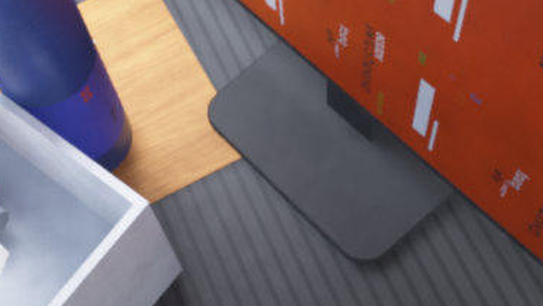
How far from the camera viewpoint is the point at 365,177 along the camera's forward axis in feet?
2.734

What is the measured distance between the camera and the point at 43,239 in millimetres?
836

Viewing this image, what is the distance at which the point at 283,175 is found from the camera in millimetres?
838

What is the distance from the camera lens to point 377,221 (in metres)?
0.816

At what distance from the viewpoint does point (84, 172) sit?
702 millimetres
